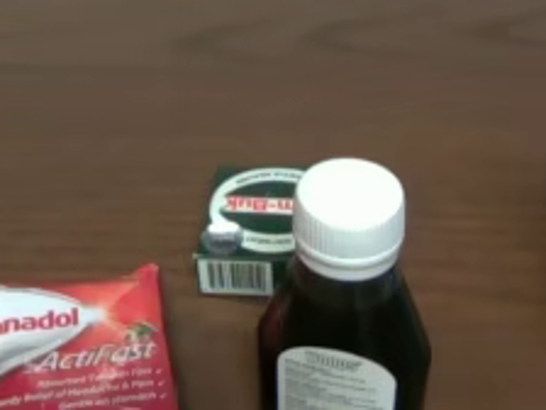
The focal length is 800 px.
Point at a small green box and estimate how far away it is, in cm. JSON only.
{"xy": [242, 252], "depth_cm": 32.4}
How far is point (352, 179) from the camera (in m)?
0.219
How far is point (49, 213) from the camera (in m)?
0.391
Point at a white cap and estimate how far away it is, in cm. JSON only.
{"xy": [347, 191], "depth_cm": 21.5}
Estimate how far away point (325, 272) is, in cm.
21.4
